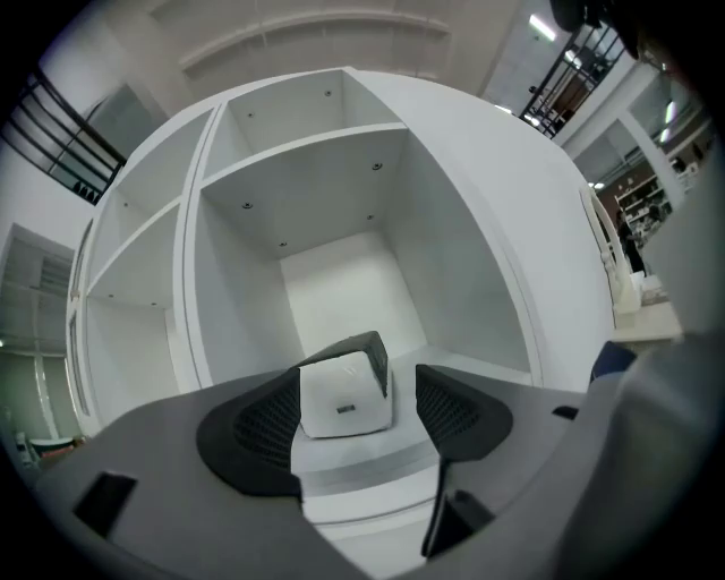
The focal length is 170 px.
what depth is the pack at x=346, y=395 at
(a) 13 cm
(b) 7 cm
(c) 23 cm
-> a
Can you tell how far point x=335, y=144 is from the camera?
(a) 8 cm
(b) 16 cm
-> b
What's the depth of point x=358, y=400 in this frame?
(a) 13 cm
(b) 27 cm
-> a
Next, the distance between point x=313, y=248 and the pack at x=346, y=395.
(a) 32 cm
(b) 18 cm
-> a
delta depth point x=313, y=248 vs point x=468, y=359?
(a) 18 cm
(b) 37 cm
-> a
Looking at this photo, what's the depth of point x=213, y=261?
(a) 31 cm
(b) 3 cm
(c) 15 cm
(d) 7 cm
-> c
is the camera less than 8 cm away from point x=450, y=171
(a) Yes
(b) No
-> b
